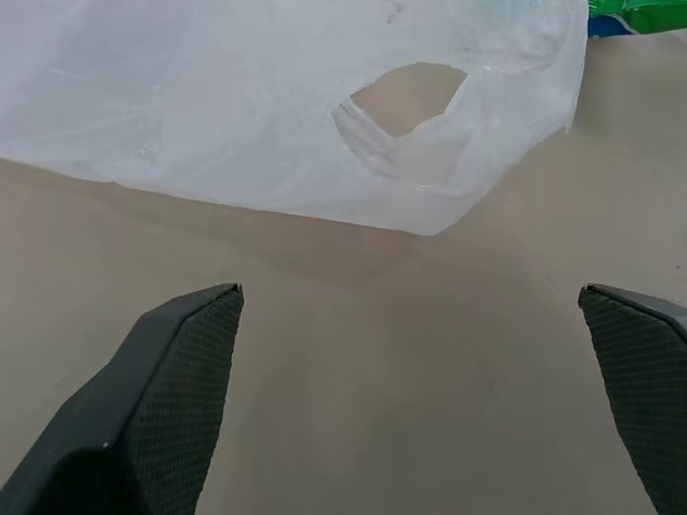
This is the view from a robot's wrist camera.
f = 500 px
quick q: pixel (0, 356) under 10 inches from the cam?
yes

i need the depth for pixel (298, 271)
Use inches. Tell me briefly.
5.7 inches from the camera.

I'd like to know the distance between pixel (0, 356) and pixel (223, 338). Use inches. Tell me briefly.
Around 2.5 inches, point to point.

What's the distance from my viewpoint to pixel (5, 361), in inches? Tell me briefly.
Roughly 4.6 inches.

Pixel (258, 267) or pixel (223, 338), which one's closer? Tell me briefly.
That would be pixel (223, 338).

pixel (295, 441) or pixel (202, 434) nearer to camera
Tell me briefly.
The nearer one is pixel (202, 434).

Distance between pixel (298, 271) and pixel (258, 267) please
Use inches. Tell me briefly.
Around 0.5 inches, point to point.

